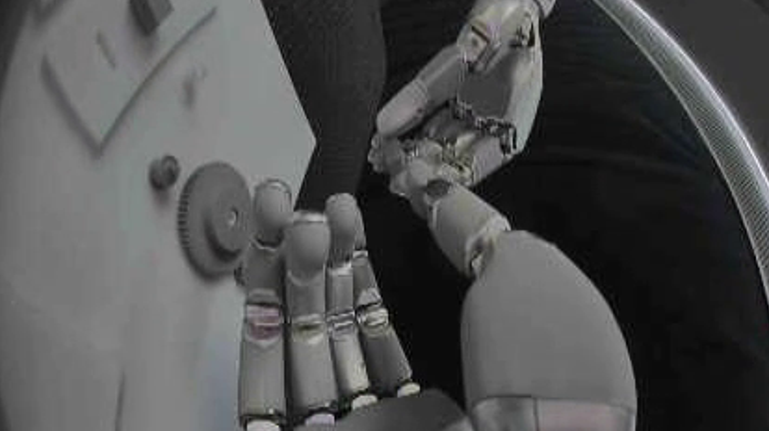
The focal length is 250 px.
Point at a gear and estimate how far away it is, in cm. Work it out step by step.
Pixel: (212, 214)
Edges: (215, 162), (215, 277)
Span in the image = 277 - 162 = 115 px
Actual span: about 6.0 cm
Depth = focal length * actual span / span in the image = 250 * 6.0 / 115 = 13.0 cm
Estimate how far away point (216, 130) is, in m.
0.131
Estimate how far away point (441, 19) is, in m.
1.298
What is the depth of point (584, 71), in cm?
103.3
